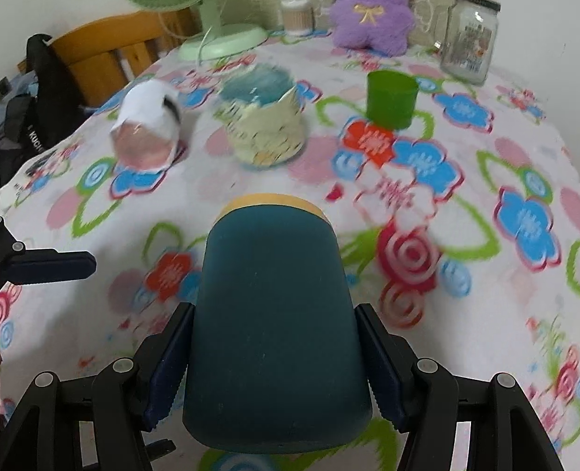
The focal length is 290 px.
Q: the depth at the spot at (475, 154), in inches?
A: Its depth is about 9.2 in.
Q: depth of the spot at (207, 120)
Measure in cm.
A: Somewhere near 29.1 cm.
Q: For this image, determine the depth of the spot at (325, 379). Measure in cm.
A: It's about 7.8 cm away.
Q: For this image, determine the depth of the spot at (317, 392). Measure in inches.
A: Depth: 3.0 in.
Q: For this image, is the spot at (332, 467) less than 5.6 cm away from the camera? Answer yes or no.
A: no
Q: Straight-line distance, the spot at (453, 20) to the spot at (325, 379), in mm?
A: ~446 mm
